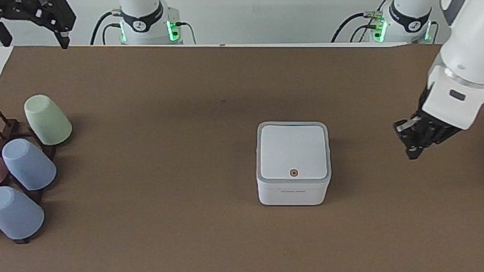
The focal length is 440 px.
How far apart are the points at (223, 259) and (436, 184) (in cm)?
50.0
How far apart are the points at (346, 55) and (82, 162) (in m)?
0.736
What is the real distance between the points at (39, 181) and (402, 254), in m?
0.778
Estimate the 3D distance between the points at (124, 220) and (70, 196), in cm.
13.9
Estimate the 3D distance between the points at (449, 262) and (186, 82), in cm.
76.2
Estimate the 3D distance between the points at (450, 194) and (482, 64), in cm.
50.0
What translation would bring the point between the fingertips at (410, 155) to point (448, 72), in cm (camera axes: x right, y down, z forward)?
-0.7, -12.1, -19.4
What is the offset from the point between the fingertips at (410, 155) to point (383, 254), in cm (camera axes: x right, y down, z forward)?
-1.9, 20.9, 11.7
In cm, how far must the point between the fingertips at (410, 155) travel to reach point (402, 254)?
24.2
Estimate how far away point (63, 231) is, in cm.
90.6
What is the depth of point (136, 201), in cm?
95.1
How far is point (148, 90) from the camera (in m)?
1.138
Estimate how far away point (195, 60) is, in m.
1.205
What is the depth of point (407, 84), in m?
1.167
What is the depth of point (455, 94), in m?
0.571
